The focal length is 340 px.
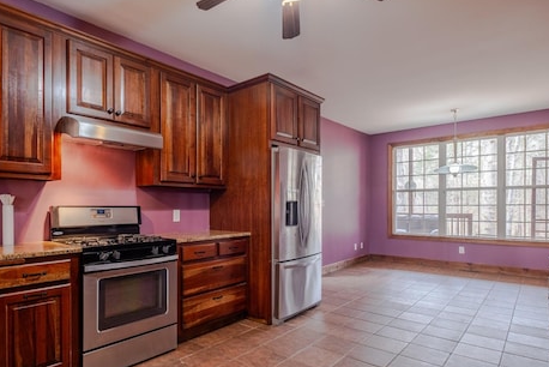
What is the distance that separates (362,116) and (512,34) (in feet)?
8.93

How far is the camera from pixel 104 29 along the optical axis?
2.91 m

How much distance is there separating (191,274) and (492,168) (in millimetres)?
5581

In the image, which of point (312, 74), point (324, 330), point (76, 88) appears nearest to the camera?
point (76, 88)

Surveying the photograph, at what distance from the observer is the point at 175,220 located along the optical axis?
3406mm

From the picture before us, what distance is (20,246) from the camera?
2113 mm

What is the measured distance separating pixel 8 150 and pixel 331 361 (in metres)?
2.66

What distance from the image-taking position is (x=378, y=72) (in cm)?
407

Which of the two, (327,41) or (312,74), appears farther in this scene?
(312,74)

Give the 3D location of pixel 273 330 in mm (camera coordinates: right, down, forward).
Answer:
(-13, 1374, 3118)

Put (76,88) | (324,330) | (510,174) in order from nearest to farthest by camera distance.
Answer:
1. (76,88)
2. (324,330)
3. (510,174)

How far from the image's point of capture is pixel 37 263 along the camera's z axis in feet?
6.13

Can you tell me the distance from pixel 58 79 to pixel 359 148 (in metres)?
5.59

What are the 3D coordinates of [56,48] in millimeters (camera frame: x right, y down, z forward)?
(-1521, -938, 2320)

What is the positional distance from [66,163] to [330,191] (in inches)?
167

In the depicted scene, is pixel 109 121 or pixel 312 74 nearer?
pixel 109 121

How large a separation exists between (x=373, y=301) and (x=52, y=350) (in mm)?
3389

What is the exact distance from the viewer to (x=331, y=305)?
3969 millimetres

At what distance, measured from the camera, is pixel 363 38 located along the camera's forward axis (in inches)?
128

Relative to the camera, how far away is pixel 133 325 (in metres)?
2.30

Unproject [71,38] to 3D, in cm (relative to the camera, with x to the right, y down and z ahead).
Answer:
(-146, -103, 241)

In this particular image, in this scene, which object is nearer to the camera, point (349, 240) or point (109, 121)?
point (109, 121)

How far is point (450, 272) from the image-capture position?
5.93m
